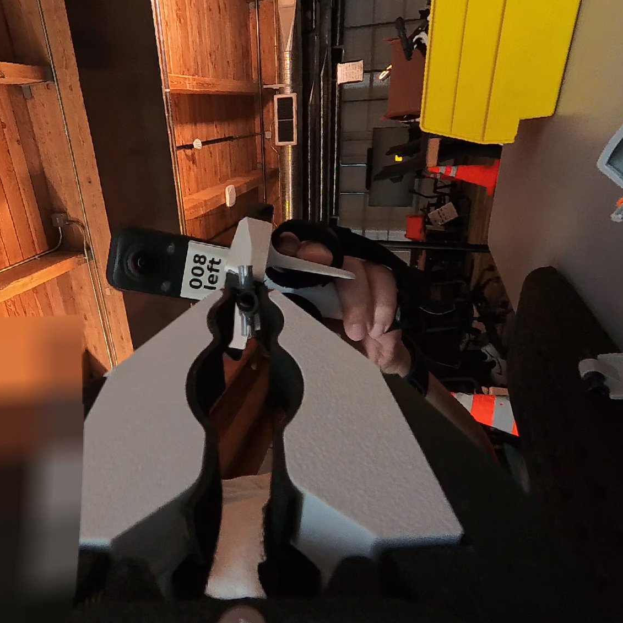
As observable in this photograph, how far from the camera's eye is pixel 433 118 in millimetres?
403

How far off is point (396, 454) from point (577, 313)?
231 mm

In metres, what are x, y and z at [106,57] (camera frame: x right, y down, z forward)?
(-1.333, -1.623, 2.736)

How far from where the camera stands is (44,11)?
2.680 metres

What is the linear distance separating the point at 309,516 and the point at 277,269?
16.4cm

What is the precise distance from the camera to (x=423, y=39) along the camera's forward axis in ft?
5.894

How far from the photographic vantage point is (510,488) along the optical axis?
0.247ft

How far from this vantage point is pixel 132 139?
2921 millimetres

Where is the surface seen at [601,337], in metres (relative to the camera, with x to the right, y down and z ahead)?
(0.139, 0.014, 0.242)

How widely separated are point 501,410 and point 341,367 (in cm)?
155.6

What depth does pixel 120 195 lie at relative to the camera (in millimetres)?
3109

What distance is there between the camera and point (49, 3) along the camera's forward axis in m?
2.656

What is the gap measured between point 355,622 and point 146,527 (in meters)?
0.032

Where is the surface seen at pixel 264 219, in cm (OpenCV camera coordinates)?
(-2.6, -4.6, 22.8)

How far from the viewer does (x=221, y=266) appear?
30.6 cm

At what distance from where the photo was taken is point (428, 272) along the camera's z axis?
4.296 m
